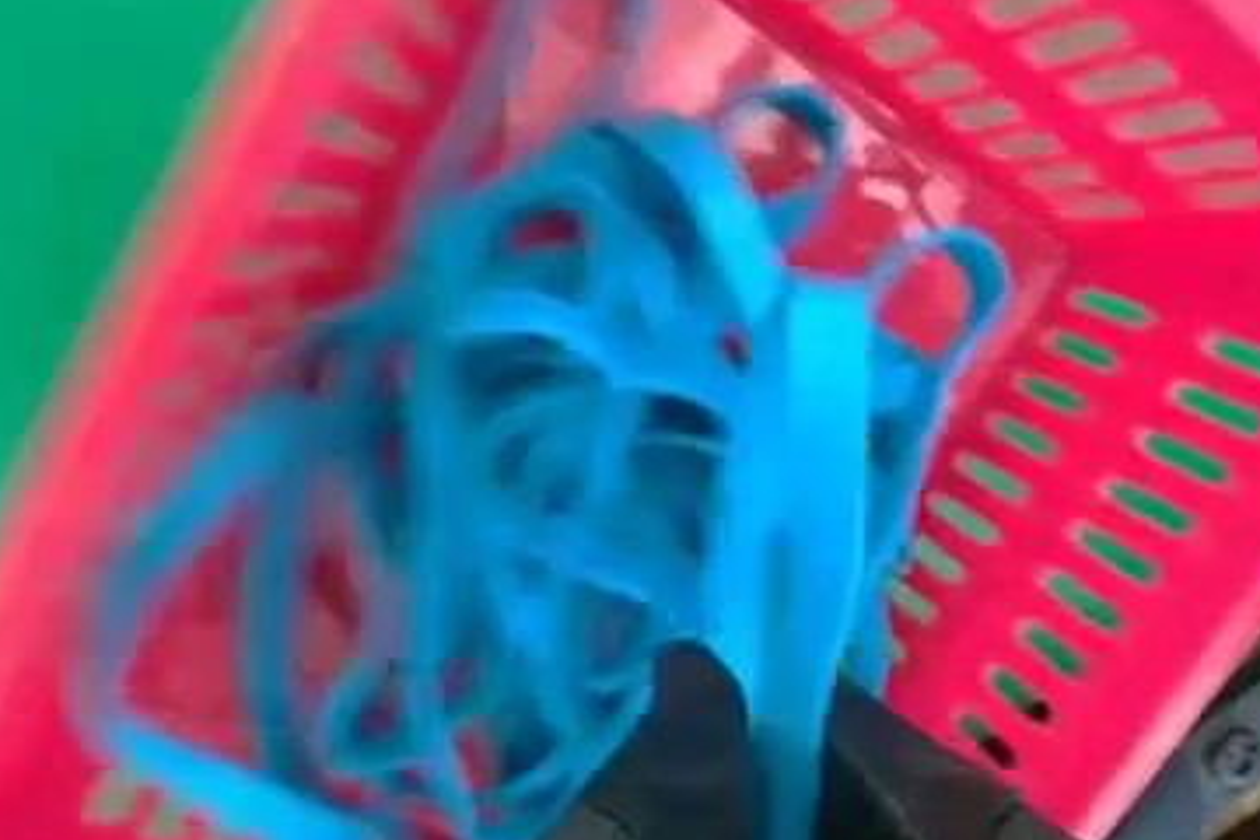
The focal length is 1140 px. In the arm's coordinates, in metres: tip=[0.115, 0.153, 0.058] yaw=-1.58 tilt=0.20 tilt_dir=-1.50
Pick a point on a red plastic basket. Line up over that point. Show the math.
Red plastic basket: at (1251, 243)
Where the gripper would land: (712, 604)
Error right in the image: about 0.061 m
Error up in the image: about 0.040 m
Image right, in the arm's axes = (cos(yaw), sin(yaw)) = (cos(-1.58), sin(-1.58)) = (-0.009, -1.000)
Image up, in the arm's axes = (-sin(yaw), cos(yaw)) = (1.000, -0.009)
Move = error right * image right + error up * image up = 0.061 * (-0.009, -1.000) + 0.040 * (1.000, -0.009) = (0.039, -0.061) m
Goal = tip + move = (0.115, 0.153) + (0.039, -0.061) = (0.154, 0.092) m
Distance to move = sqrt(0.039^2 + (-0.061)^2) = 0.072 m
Already lined up (within 0.02 m)? 0.072 >= 0.02, so no
